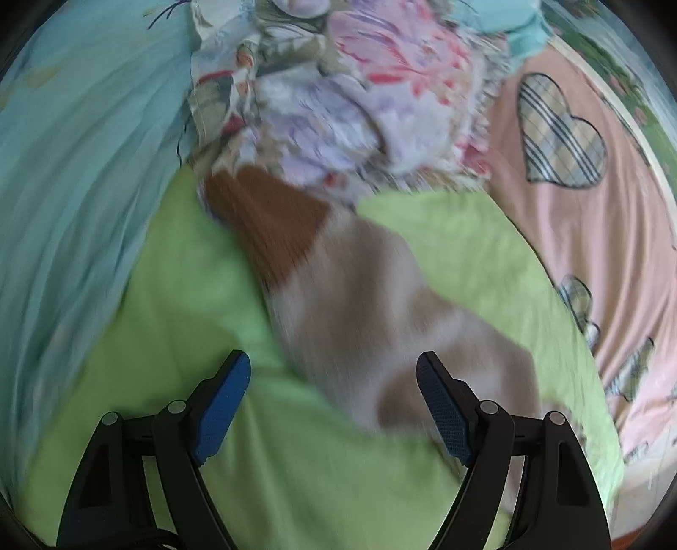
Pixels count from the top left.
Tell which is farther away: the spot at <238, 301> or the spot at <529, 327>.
The spot at <529, 327>.
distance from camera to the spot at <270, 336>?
130 mm.
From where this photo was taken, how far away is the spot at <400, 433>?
140 mm.
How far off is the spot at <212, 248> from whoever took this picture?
130 mm.
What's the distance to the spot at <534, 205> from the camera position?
343 mm.
